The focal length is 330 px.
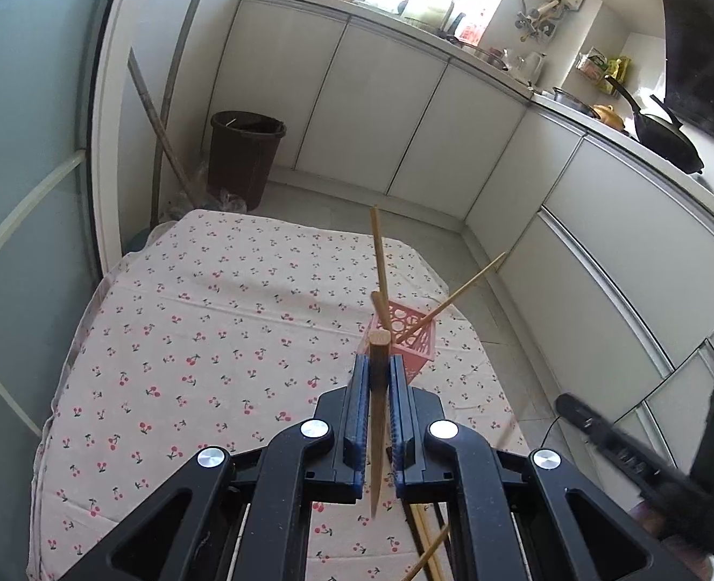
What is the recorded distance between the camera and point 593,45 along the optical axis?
1.012m

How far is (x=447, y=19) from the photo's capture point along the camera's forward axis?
114.8 cm

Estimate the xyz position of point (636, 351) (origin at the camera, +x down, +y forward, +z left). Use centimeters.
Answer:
(15.6, 59.2, -68.1)

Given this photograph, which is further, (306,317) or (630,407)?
(630,407)

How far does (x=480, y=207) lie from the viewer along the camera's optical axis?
1.376 metres

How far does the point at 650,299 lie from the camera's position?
0.575 m

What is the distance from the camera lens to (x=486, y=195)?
134.5 cm

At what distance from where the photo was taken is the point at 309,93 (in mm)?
1046

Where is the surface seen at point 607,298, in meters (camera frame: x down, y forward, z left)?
(0.024, 0.710, -0.671)

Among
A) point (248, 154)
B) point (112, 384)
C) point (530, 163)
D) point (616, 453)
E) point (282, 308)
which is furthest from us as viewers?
point (530, 163)

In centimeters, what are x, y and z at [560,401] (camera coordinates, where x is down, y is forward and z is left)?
(8.5, 20.6, -15.1)

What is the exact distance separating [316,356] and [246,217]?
32.4 centimetres

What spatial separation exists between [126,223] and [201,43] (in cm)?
55.8

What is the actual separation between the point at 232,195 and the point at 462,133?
0.913 meters

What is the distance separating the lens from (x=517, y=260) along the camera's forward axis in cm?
110.2

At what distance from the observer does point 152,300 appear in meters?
0.393

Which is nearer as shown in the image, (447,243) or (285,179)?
(285,179)

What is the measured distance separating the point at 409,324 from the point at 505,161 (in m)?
1.148

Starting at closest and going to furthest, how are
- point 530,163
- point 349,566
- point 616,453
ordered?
point 616,453, point 349,566, point 530,163

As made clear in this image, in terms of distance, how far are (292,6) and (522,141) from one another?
1023 mm

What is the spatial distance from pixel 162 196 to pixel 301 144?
578mm

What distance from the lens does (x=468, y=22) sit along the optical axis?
1.265 meters
